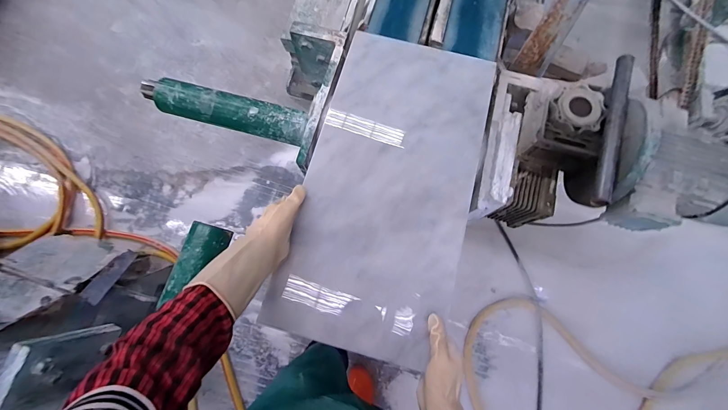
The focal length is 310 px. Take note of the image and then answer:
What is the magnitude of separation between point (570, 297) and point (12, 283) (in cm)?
210.2

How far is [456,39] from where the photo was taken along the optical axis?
65.1 centimetres

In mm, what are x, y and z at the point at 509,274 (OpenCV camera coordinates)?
(573, 272, 1213)

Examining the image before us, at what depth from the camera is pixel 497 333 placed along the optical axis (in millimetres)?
1192

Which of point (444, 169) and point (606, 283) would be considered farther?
point (606, 283)

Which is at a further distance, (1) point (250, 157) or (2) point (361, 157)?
(1) point (250, 157)

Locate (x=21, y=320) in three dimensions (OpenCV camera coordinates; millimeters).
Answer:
(-796, 267, 717)

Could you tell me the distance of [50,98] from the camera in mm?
1266

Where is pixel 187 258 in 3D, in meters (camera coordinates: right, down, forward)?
(-0.354, 0.108, 0.619)

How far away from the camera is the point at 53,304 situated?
778mm

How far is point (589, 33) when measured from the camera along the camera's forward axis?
1.426 metres

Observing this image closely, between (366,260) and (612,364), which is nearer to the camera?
(366,260)

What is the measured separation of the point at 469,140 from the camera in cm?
57.3

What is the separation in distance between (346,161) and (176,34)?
4.437 ft

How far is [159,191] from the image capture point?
49.49 inches

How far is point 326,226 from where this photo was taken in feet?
1.757

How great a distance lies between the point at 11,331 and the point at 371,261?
2.753ft

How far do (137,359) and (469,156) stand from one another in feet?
1.799

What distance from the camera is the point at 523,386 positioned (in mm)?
1148

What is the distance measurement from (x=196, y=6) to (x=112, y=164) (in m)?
0.832

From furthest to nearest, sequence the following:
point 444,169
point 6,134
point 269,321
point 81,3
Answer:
point 81,3 → point 6,134 → point 444,169 → point 269,321

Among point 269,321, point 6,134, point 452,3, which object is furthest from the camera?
point 6,134

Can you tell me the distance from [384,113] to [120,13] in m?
1.501
